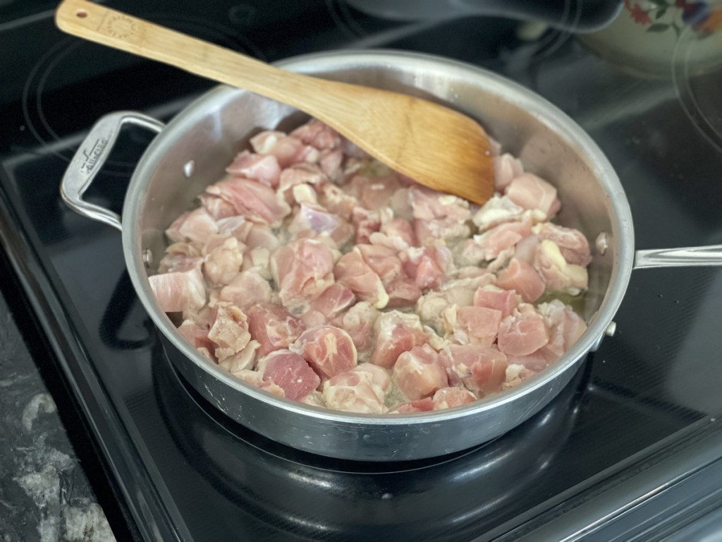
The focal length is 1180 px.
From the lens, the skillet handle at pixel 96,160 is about 708 millimetres away.
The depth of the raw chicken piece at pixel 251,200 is 764 millimetres.
